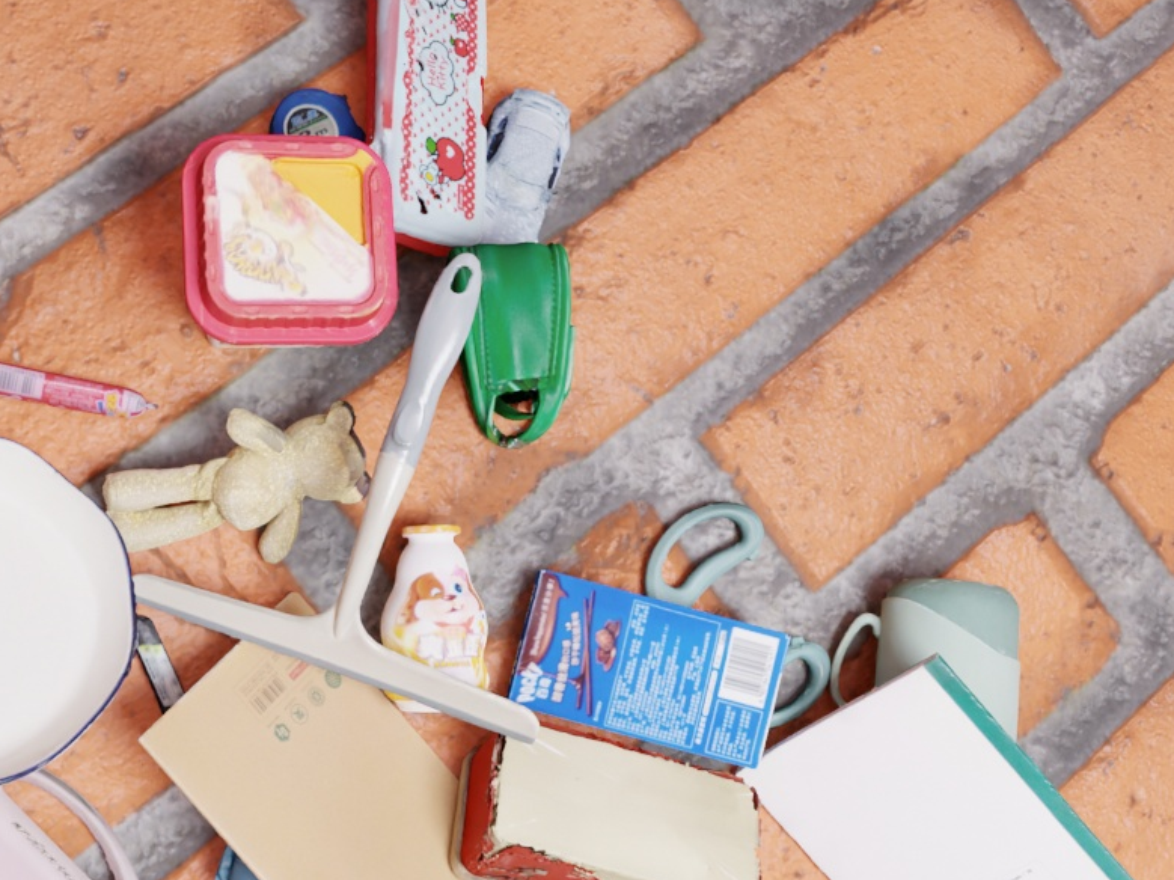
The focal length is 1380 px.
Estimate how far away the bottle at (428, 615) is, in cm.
81.3
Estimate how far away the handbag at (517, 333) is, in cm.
81.1
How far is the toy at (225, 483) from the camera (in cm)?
80.5
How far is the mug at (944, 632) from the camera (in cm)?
87.6
